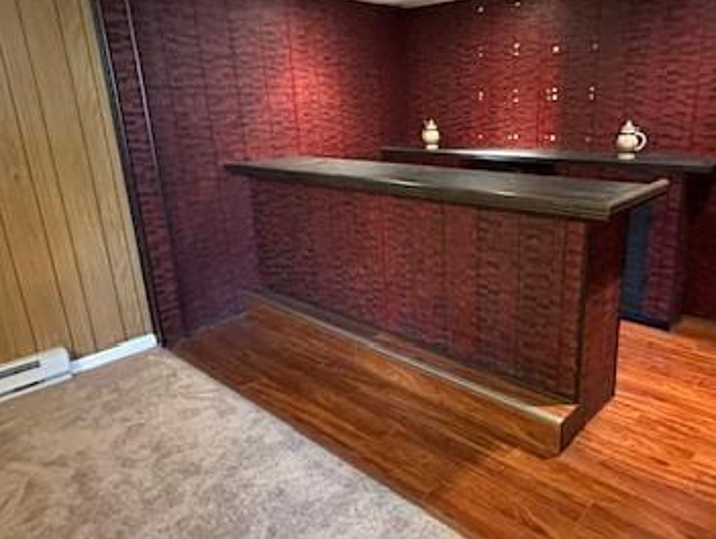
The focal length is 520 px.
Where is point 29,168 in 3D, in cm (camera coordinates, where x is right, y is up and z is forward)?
(-160, 51, 289)

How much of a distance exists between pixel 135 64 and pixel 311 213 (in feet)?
4.06

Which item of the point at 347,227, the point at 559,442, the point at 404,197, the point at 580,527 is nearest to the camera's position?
the point at 580,527

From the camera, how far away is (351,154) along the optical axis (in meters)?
4.40

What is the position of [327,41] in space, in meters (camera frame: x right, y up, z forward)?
(-0.19, 1.76, 4.03)

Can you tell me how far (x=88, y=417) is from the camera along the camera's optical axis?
270cm

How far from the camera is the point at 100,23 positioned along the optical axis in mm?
2918

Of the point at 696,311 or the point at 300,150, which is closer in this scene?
the point at 696,311

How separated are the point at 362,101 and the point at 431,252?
7.78 ft

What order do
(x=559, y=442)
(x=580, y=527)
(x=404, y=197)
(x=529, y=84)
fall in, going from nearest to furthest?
(x=580, y=527) → (x=559, y=442) → (x=404, y=197) → (x=529, y=84)

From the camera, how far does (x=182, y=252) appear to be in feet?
11.7

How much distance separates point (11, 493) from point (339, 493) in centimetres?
126

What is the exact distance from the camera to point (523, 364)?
7.11ft

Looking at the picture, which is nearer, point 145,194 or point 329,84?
point 145,194

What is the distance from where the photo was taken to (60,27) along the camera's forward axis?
9.36ft

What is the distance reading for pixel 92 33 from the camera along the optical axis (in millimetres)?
2947

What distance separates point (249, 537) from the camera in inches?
72.2

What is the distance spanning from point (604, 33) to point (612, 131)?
2.09 ft

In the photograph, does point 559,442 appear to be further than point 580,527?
Yes

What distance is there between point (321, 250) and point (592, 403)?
1694mm

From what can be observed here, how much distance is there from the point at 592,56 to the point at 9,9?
3.26 metres

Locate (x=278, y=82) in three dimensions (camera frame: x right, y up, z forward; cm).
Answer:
(-53, 134, 382)

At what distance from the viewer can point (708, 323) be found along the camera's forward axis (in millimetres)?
3023
